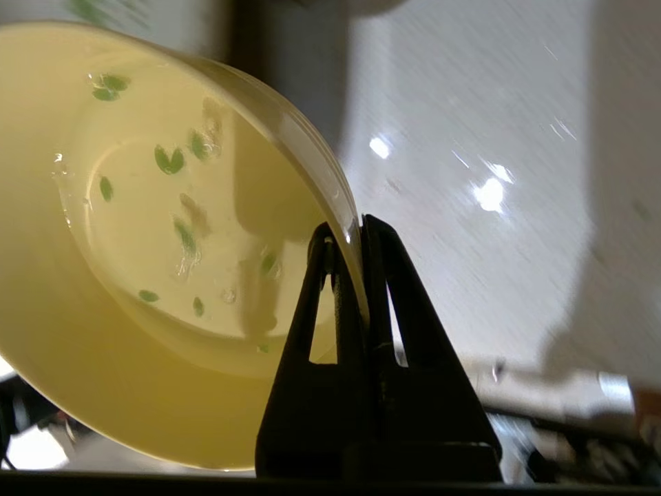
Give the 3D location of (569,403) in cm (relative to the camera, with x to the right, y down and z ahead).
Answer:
(21.0, 13.7, 39.7)

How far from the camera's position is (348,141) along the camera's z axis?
36.6 centimetres

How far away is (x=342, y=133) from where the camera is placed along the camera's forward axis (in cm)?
36.4

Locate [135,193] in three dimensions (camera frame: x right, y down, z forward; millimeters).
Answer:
(-77, -21, 173)

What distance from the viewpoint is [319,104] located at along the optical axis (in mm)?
361

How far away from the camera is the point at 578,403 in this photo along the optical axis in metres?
0.395

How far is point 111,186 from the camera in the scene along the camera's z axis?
174mm

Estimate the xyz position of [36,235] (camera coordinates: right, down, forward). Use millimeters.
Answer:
(-119, -5, 174)

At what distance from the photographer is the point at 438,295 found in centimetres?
39.6

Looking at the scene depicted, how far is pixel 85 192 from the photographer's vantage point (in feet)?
0.577

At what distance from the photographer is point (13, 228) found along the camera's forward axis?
0.166m

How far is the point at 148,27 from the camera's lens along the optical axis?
1.254ft
